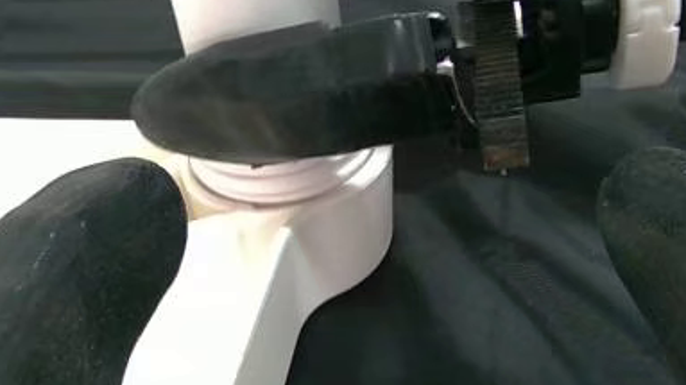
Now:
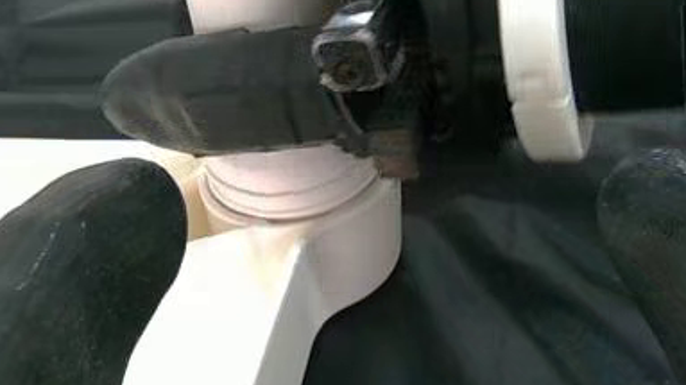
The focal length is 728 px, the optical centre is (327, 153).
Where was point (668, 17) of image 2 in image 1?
moved
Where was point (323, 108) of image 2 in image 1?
moved
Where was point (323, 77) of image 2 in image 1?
moved
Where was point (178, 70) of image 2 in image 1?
moved
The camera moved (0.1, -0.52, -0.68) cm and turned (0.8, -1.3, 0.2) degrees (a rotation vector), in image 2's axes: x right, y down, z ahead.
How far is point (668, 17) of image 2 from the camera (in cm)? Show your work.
In image 1: it moved, so can't triangulate
Depth by eye ≈ 11.5 cm
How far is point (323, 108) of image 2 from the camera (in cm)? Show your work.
In image 1: it moved, so can't triangulate
Depth by eye ≈ 13.8 cm
